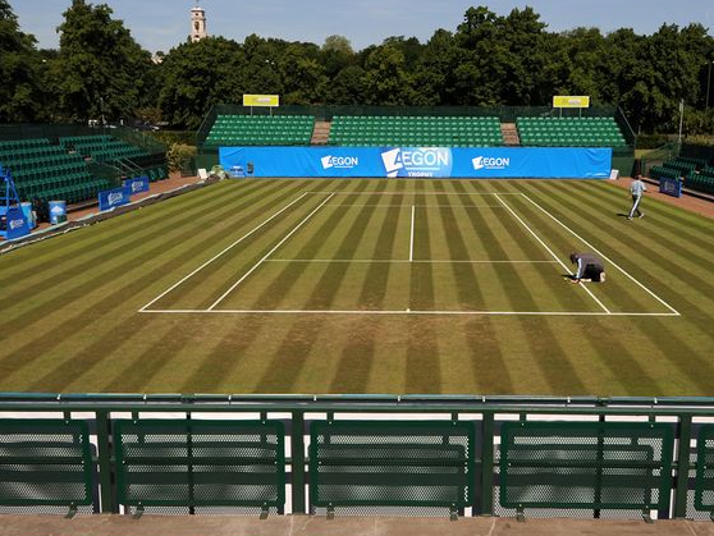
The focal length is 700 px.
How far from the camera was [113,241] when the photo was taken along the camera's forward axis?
30754mm

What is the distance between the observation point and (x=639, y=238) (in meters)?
29.7

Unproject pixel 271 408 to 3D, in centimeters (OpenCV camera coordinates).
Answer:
(-91, 152, 769)

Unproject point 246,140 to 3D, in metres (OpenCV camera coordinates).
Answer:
(-9.84, -11.47, 63.43)

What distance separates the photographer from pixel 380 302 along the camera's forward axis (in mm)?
20598

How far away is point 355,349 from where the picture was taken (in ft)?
54.2

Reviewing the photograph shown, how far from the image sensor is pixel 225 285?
22.9 m

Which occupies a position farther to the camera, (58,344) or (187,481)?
(58,344)

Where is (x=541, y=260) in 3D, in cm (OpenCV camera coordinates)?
(695, -29, 2589)

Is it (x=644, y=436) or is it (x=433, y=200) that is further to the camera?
(x=433, y=200)

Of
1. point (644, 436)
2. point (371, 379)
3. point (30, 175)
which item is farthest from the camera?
point (30, 175)

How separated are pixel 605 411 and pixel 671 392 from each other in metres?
7.28

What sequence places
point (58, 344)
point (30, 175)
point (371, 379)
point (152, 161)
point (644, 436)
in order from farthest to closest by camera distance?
point (152, 161)
point (30, 175)
point (58, 344)
point (371, 379)
point (644, 436)

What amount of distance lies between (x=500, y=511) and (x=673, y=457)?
6.50ft

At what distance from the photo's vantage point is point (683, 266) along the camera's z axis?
80.4 feet

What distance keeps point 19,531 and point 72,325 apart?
1192cm

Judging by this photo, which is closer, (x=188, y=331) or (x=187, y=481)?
(x=187, y=481)

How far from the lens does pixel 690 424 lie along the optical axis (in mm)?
7308

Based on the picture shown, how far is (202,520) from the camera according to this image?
7.76 meters

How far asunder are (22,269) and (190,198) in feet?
63.3

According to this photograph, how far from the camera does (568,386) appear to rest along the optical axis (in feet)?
45.8

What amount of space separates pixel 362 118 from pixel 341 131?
2819 mm

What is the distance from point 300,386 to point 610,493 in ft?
25.5
